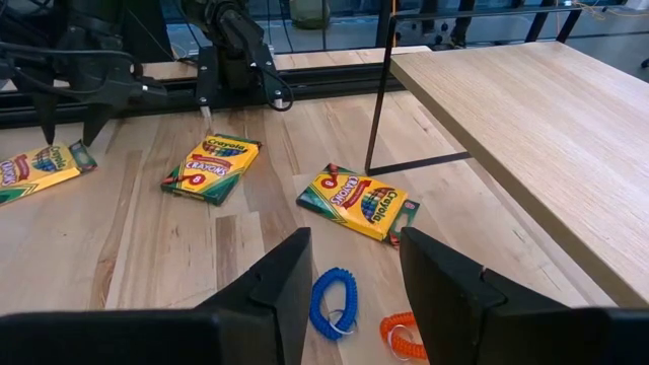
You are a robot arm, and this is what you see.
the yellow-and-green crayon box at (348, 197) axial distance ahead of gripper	0.228 m
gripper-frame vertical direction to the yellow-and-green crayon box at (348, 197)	down
